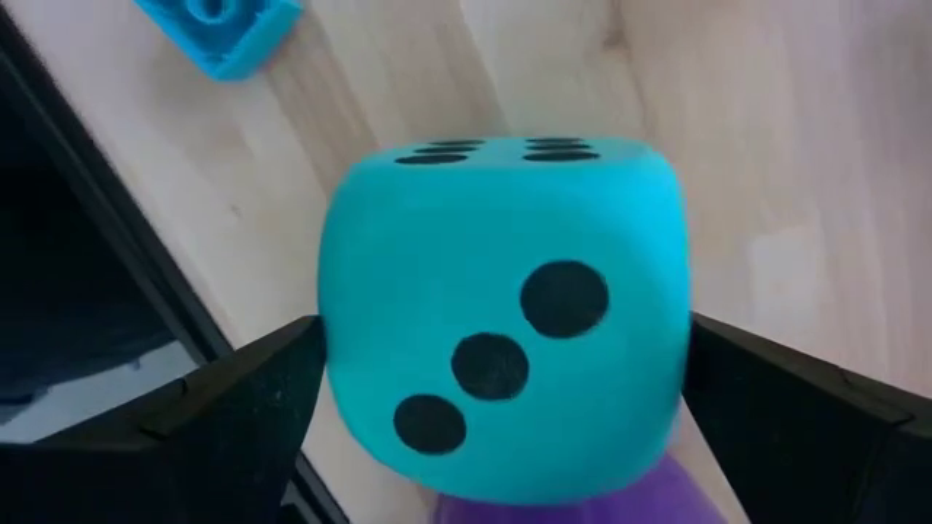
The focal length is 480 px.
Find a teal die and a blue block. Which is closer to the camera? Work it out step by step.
Teal die: at (503, 312), depth: about 9.1 cm
Blue block: at (220, 28), depth: about 13.4 cm
Comparison: 9.1 < 13.4
Closer to the camera: teal die
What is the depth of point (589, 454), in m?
0.097
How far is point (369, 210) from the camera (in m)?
0.091
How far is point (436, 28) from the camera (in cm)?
15.1
